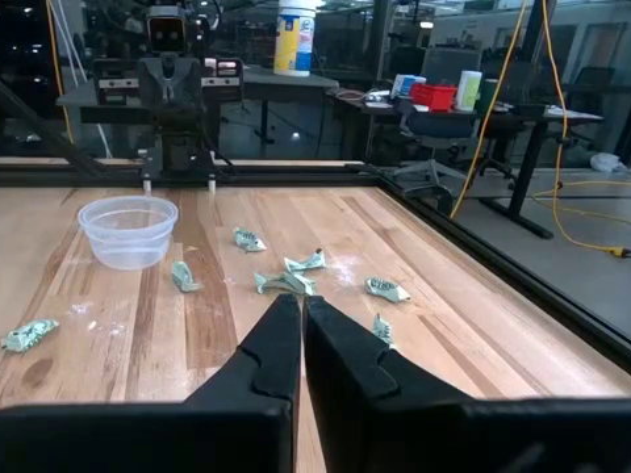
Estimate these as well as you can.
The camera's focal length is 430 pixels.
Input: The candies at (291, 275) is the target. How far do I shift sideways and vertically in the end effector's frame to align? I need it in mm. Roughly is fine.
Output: right: 18 / down: 138
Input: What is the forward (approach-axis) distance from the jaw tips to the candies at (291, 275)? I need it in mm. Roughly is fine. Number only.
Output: 312
